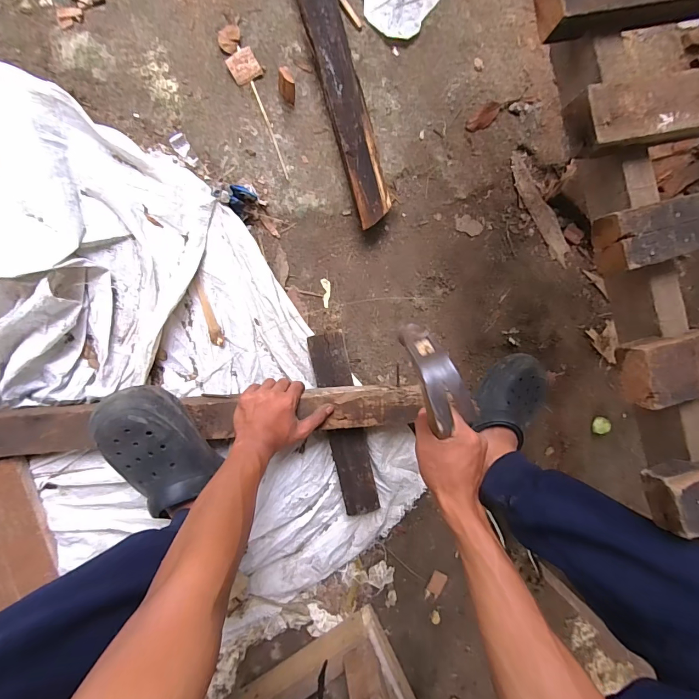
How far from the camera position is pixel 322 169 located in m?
0.647

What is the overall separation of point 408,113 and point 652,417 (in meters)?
0.596

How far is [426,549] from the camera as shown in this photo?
725 millimetres

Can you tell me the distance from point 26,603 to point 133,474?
221 mm

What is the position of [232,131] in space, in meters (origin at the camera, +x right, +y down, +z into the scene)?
(-0.191, -0.356, 0.624)

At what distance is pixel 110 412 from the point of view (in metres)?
0.463

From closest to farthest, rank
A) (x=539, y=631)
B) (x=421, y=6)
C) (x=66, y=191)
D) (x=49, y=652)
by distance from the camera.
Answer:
(x=49, y=652) → (x=539, y=631) → (x=66, y=191) → (x=421, y=6)

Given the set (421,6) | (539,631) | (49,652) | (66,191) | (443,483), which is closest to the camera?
(49,652)

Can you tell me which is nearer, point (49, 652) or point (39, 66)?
point (49, 652)

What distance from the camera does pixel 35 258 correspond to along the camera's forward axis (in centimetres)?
49.8

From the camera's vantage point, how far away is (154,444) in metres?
0.489

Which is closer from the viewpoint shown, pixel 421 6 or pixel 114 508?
pixel 114 508

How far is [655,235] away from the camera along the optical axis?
0.378 metres

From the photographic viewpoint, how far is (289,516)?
0.628 m

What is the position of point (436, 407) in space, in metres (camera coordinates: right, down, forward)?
(0.078, 0.052, 0.340)

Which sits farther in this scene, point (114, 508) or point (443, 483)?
point (114, 508)

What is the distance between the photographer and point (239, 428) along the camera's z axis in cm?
54.7

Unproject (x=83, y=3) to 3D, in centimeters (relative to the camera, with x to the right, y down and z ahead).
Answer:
(-40.8, -53.0, 58.4)

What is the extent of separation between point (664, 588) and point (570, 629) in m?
0.534

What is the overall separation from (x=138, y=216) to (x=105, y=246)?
0.065 m

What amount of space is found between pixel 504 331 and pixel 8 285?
77.3 centimetres

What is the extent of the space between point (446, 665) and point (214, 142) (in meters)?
1.042

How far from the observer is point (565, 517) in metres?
0.478
